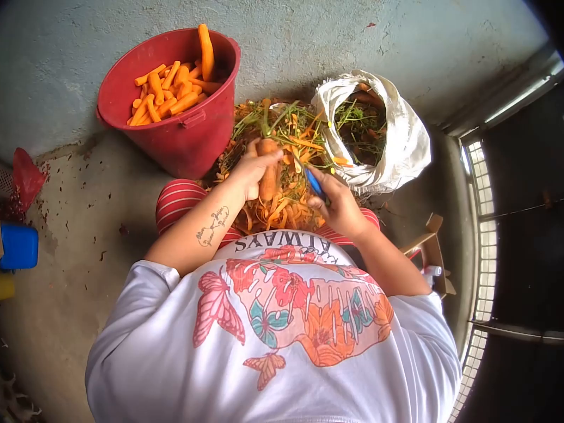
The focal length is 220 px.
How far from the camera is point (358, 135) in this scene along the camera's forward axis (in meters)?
0.740

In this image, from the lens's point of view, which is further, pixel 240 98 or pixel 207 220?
pixel 240 98

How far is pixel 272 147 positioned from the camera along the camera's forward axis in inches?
16.97

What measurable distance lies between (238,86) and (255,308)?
98.7 centimetres

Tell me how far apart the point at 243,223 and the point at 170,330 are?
0.648m

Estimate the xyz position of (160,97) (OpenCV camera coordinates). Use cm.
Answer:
(-38.6, -37.5, 55.2)

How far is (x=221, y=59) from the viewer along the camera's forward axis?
583 mm

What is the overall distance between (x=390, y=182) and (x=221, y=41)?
0.729 m

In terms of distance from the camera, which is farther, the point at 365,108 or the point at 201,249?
the point at 365,108

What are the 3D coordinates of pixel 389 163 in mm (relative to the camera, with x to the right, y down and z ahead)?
(357, -156, 644)

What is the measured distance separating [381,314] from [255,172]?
0.311m

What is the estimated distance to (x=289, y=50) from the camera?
2.310 feet

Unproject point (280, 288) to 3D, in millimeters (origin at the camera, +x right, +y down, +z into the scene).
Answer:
(0, 95, 256)

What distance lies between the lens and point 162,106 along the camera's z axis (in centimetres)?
55.8

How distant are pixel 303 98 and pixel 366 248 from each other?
93.2cm

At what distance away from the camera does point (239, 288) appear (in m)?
0.244

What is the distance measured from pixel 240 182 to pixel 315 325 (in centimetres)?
27.0

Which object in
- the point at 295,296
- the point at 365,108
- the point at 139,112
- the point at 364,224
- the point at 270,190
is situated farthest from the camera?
the point at 365,108

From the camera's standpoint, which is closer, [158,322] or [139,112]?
[158,322]

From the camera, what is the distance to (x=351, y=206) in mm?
373

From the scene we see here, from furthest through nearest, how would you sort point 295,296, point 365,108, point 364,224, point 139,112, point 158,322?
point 365,108
point 139,112
point 364,224
point 295,296
point 158,322

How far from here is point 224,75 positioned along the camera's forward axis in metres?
0.593

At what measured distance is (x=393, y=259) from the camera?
362 millimetres
